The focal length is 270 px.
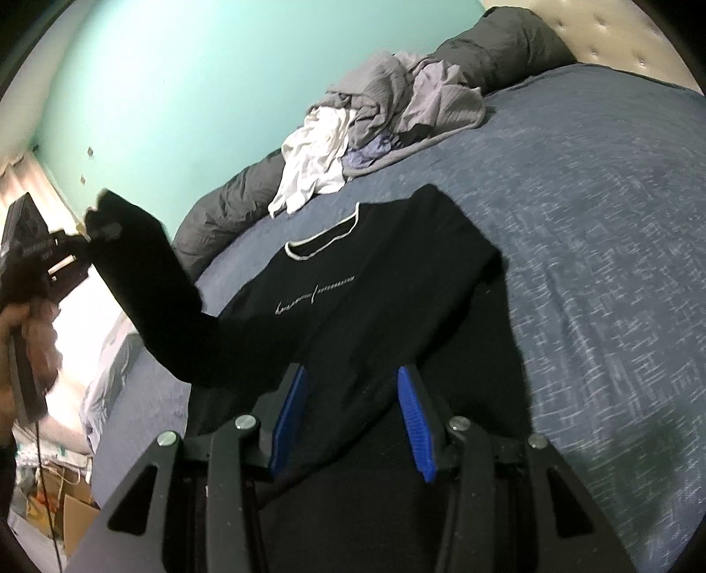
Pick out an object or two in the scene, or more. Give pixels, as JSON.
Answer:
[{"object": "bed", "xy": [609, 229]}]

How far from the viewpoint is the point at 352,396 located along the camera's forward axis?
0.681ft

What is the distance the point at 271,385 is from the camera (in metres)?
0.282

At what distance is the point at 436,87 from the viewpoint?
48.2 cm

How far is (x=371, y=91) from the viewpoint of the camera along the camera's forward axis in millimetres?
501

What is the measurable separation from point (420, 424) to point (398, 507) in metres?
0.093

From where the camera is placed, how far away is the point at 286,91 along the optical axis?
869mm

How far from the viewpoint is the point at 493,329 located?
17.5cm

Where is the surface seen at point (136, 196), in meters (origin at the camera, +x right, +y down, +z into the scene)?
(-1.375, -0.682, 1.211)

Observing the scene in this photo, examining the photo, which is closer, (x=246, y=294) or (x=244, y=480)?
(x=244, y=480)

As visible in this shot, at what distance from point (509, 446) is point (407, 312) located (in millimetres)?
162

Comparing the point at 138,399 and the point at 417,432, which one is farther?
the point at 138,399

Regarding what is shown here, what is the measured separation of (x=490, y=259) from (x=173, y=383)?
24.44 inches

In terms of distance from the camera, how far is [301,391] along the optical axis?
0.349ft

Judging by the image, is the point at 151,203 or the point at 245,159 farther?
the point at 151,203

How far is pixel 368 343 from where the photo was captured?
0.770 feet

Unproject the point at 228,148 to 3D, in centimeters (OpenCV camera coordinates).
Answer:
(-59.9, -74.9, 105.5)

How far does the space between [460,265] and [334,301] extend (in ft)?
0.506
